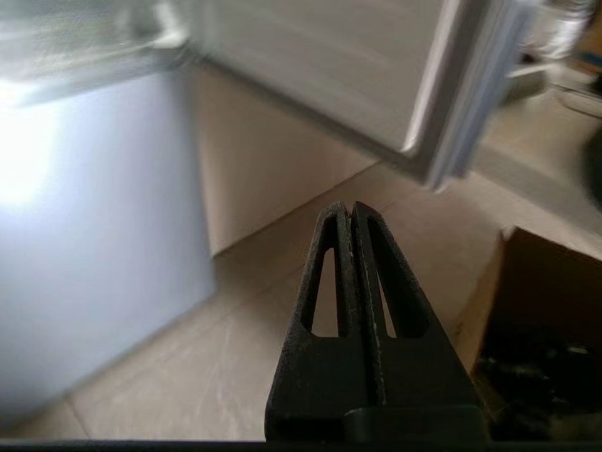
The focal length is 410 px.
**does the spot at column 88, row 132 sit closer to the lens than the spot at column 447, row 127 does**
nope

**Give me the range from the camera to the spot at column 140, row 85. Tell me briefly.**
Maybe 0.762 m.

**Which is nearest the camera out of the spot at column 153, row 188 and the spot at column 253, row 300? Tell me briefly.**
Pretty sure it's the spot at column 153, row 188.

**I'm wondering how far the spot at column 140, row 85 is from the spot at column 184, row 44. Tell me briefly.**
Around 0.171 m.

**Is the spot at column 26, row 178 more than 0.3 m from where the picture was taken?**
yep

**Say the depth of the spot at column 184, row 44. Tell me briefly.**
Maybe 0.639 m.

